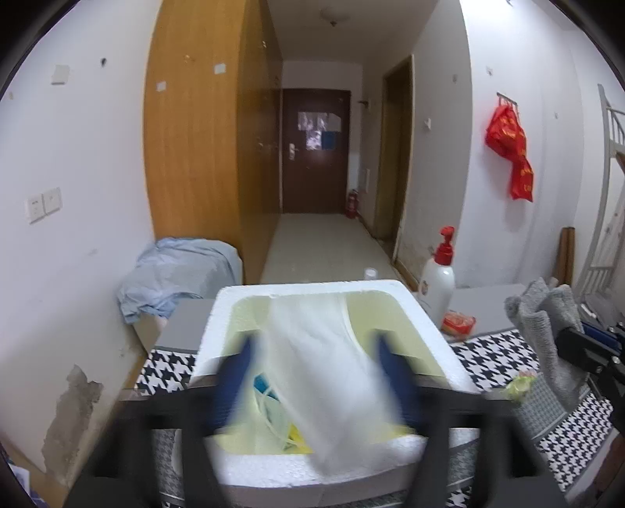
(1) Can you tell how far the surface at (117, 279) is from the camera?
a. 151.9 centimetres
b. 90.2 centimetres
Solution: b
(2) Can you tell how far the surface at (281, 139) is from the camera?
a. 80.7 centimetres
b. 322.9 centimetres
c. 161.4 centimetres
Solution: b
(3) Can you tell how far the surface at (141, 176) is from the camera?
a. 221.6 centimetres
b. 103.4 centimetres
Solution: b
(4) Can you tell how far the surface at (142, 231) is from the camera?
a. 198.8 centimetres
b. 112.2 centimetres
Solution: b
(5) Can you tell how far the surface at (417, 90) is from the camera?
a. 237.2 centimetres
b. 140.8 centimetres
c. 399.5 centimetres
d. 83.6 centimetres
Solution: b
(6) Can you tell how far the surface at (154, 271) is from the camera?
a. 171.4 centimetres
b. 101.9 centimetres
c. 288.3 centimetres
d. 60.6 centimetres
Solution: b
